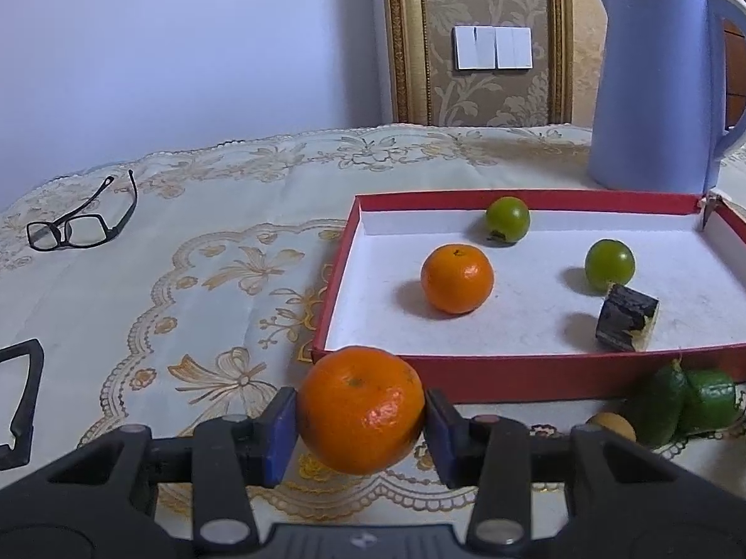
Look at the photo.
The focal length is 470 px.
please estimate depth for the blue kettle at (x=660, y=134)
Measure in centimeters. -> 36.7 cm
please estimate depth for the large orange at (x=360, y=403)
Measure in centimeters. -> 12.5 cm
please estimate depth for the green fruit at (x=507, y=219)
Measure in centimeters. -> 33.0 cm
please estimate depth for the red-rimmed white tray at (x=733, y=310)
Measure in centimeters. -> 25.1 cm
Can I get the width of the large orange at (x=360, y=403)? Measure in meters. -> 0.036 m
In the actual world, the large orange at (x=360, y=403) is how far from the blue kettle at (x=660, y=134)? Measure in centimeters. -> 41.5 cm
